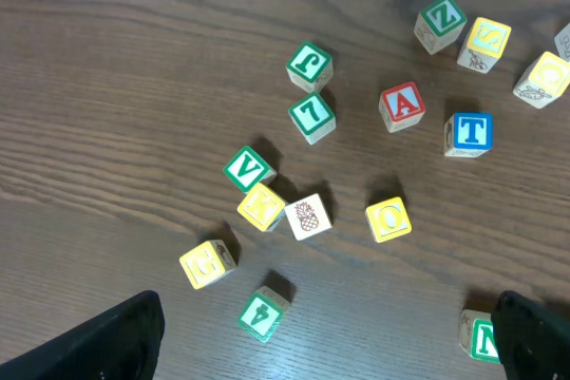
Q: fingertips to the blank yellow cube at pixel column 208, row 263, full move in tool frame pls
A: Using the gripper's own axes, the move from the fingertips to the blank yellow cube at pixel column 208, row 263 is 9.5 cm left, 10.5 cm down and 15.5 cm forward.
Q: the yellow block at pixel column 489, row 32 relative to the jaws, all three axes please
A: I'd say 13.9 cm right, 6.6 cm up and 24.6 cm forward.
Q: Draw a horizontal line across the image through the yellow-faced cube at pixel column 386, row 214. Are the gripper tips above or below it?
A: The gripper tips appear below the yellow-faced cube at pixel column 386, row 214 in the image.
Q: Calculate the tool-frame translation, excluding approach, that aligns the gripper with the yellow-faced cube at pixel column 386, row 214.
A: The sideways and vertical offset from the gripper's axis to the yellow-faced cube at pixel column 386, row 214 is 5.0 cm right and 6.6 cm down.
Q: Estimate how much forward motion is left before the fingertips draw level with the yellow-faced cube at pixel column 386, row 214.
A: I'd say 16.8 cm.
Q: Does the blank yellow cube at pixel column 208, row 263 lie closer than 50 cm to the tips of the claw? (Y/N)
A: Y
